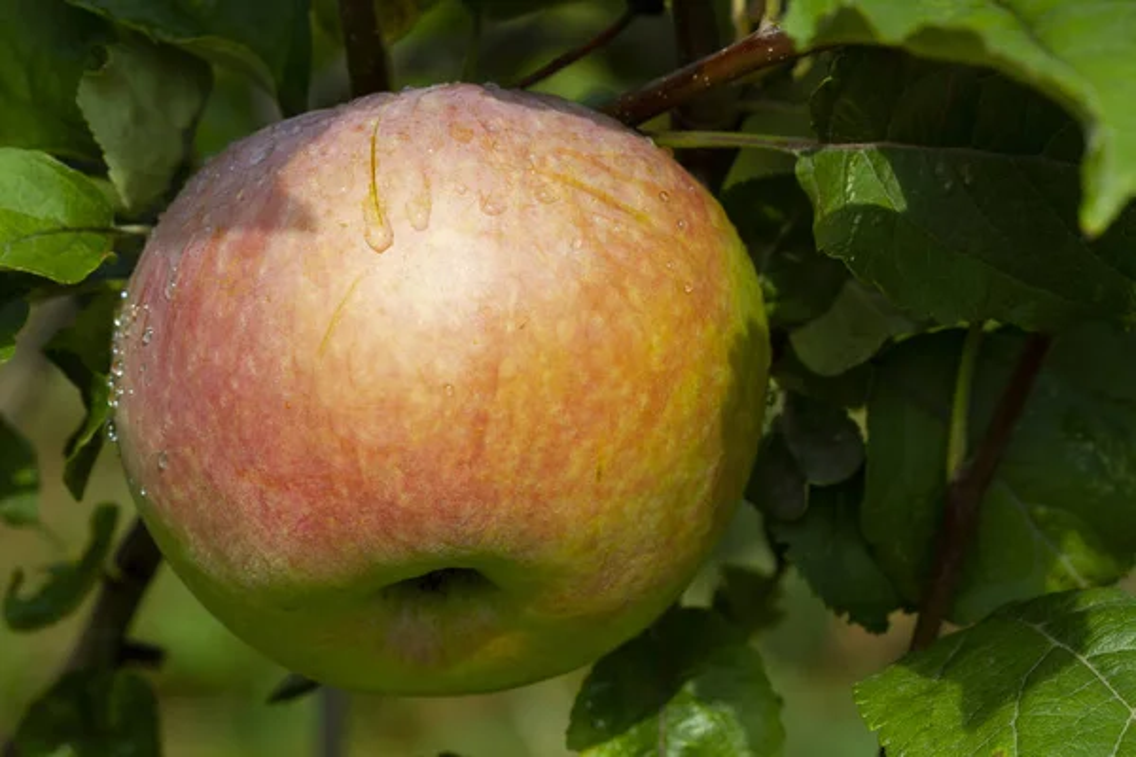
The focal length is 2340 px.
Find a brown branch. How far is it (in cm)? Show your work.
Location: (972, 494)
Edges: (911, 650), (1036, 335)
Size in the image = sqrt((1036 - 911)^2 + (650 - 335)^2) = 339 px
Actual size: about 4.8 cm
Depth = focal length * actual size / size in the image = 2340 * 4.8 / 339 = 33.1 cm
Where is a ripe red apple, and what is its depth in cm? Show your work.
Location: (438, 387)
Edges: (120, 443), (762, 330)
Size in the image = sqrt((762 - 120)^2 + (443 - 330)^2) = 652 px
Actual size: about 8.0 cm
Depth = focal length * actual size / size in the image = 2340 * 8.0 / 652 = 28.7 cm
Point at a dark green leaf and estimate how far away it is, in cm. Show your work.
Location: (88, 379)
Edges: (78, 498), (99, 290)
Size in the image = sqrt((99 - 78)^2 + (498 - 290)^2) = 209 px
Actual size: about 3.0 cm
Depth = focal length * actual size / size in the image = 2340 * 3.0 / 209 = 33.6 cm
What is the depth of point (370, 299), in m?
0.279
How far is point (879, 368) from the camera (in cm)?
34.0
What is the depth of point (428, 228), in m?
0.282
